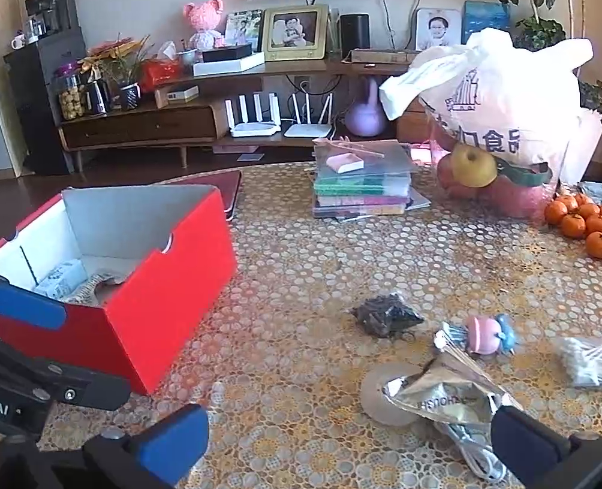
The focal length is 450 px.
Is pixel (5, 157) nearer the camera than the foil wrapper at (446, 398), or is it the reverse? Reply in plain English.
That's the foil wrapper at (446, 398).

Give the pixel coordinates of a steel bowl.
I can't answer that: there isn't a steel bowl in the photo.

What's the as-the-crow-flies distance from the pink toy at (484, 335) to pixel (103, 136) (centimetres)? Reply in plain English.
Best guess: 246 cm.

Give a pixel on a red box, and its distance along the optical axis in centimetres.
(164, 280), 40 cm

